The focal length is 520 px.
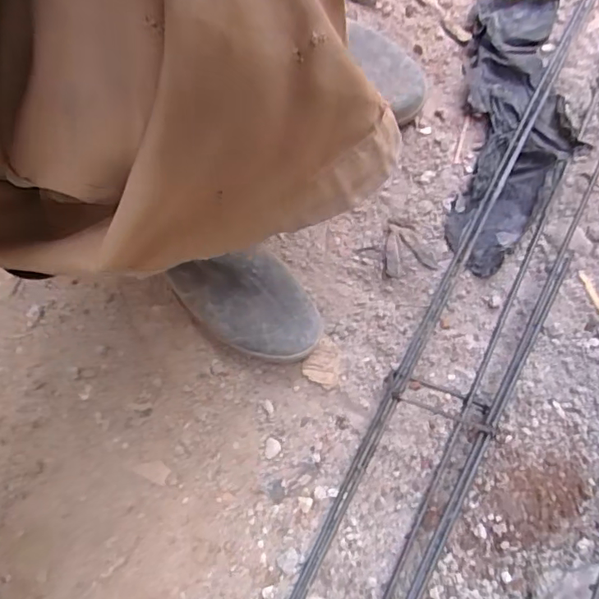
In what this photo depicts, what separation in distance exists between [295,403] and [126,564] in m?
0.245

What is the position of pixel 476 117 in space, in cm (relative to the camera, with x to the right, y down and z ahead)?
(21.2, -21.8, 66.5)

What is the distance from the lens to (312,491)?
55.9cm

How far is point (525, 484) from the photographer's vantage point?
563 mm

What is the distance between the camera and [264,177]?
217 mm

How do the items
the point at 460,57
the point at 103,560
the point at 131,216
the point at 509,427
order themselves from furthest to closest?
the point at 460,57, the point at 509,427, the point at 103,560, the point at 131,216

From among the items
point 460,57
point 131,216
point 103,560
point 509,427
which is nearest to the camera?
point 131,216

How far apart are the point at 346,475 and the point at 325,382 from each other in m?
0.103

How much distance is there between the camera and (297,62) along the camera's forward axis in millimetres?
186

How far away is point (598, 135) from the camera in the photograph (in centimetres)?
66.1

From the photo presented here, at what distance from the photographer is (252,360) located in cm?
58.9

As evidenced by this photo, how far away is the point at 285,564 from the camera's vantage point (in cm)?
53.4

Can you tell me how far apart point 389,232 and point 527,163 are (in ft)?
0.557

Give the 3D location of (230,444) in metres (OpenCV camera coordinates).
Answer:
(-0.076, 0.160, 0.565)

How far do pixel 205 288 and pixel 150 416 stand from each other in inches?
6.07

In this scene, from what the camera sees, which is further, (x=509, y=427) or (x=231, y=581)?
(x=509, y=427)

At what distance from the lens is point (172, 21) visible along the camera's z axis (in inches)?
5.98

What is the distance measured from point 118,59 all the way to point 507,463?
0.557 metres

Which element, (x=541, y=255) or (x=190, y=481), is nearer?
(x=190, y=481)

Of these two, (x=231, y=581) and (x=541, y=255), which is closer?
(x=231, y=581)

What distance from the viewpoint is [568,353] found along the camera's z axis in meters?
0.600

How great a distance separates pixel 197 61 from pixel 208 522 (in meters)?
0.498

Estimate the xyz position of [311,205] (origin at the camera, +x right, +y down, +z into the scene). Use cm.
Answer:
(0.5, -4.3, 24.7)
